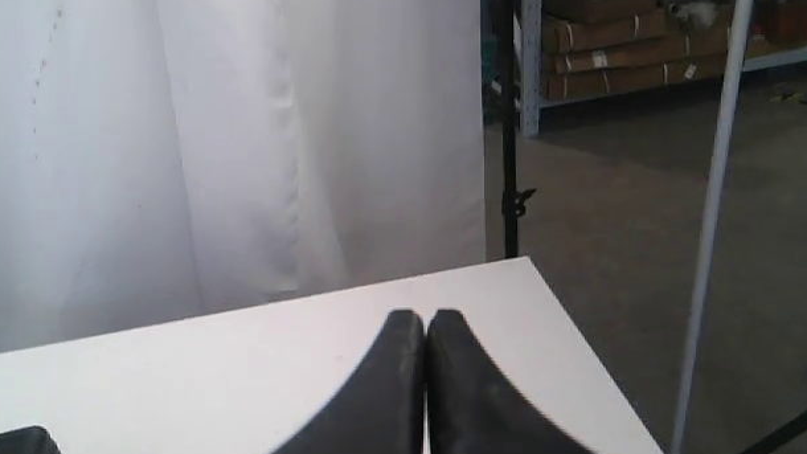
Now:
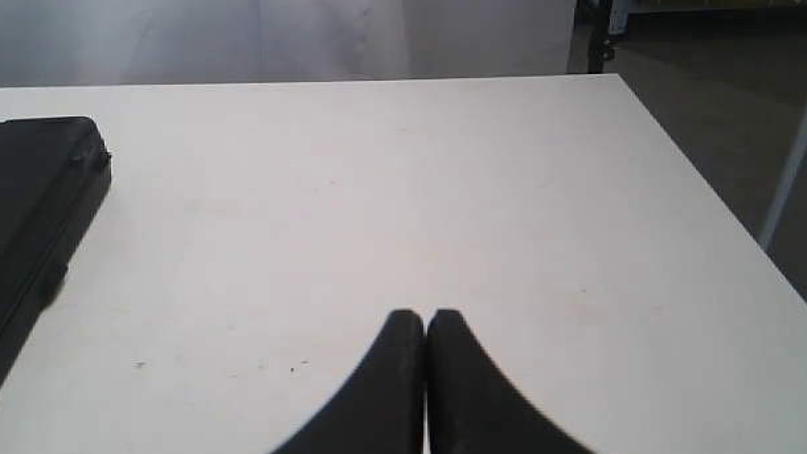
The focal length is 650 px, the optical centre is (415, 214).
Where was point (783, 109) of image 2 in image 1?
[694, 183]
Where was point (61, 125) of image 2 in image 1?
[13, 443]
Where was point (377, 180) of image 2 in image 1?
hidden
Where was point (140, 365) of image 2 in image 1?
out of view
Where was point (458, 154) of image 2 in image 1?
hidden
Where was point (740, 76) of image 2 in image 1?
[650, 155]
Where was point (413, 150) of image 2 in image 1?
hidden
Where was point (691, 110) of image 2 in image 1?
[611, 196]
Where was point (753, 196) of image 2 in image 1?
[681, 276]
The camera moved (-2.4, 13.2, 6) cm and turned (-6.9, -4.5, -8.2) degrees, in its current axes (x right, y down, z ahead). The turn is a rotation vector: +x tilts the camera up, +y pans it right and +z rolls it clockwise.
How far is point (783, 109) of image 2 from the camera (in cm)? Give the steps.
Match in image 1: (694, 183)
Lens distortion: small
With the camera's turn undone = (694, 183) rotated by (6.9, 4.5, 8.2) degrees = (767, 147)
Parallax in y = 147 - 109 = 38 px
Pixels from centre = 147 - 214 = -67 px
Depth = (focal length * move down - pixels from centre * move ahead) / parallax = (650 * 13.2 - (-67) * 6) / 38 = (8580 - (-402)) / 38 = 8982 / 38 = 236.4 cm
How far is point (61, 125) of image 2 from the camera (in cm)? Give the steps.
Match in image 1: (13, 443)
Lens distortion: small
With the camera's turn undone = (13, 443) rotated by (6.9, 4.5, 8.2) degrees = (70, 299)
Parallax in y = 299 - 125 = 174 px
Pixels from centre = 299 - 214 = 85 px
Depth = (focal length * move down - pixels from centre * move ahead) / parallax = (650 * 13.2 - 85 * 6) / 174 = (8580 - 510) / 174 = 8070 / 174 = 46.4 cm
